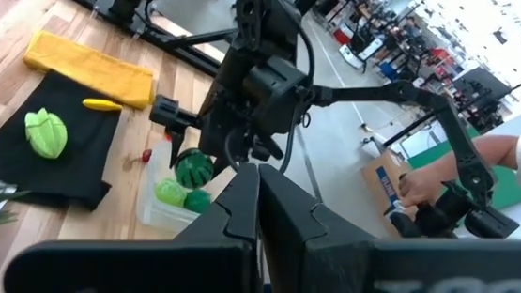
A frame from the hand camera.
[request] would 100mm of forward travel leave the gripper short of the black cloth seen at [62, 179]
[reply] Yes
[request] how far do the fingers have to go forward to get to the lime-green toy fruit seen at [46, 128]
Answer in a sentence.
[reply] Projected onto the approach axis, the distance from the fingertips to the lime-green toy fruit seen at [46, 128] comes to 305mm.
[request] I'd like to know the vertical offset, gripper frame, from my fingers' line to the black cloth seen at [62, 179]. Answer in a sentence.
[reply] In the end effector frame, the vertical misalignment between the approach axis and the black cloth seen at [62, 179] is 159mm down.
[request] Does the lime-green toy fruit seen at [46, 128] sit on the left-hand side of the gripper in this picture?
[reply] Yes
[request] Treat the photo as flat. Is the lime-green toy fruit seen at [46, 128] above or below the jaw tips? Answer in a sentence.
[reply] The lime-green toy fruit seen at [46, 128] appears above the jaw tips in the photo.
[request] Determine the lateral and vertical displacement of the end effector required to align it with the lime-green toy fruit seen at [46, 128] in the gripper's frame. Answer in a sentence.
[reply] Aligning the claw with the lime-green toy fruit seen at [46, 128] in the gripper frame takes 279mm left and 93mm down.
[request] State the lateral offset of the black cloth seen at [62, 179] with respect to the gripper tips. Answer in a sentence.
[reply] To line the gripper up with the black cloth seen at [62, 179], it needs to move 253mm left.
